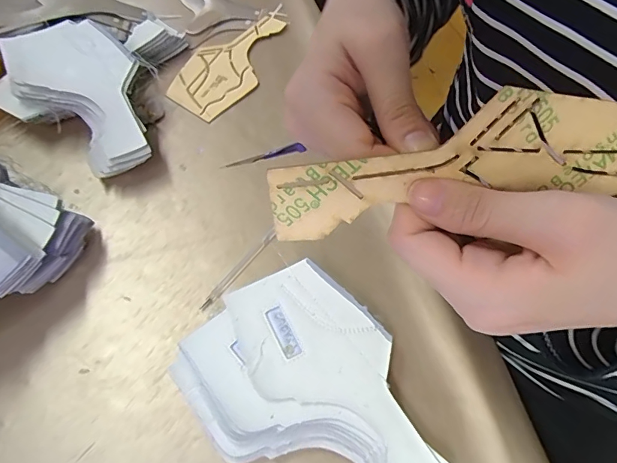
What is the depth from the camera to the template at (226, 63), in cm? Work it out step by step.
Edge pixels: (177, 104), (287, 22)
Physical span parallel to the image plane ≈ 15.1 cm
Span in the image = √((287 − 177)² + (104 − 22)²) = 137 px
Focal length ≈ 440 px
Depth = focal length × physical span ÷ span in the image = 440 × 15.1 ÷ 137 = 48.5 cm
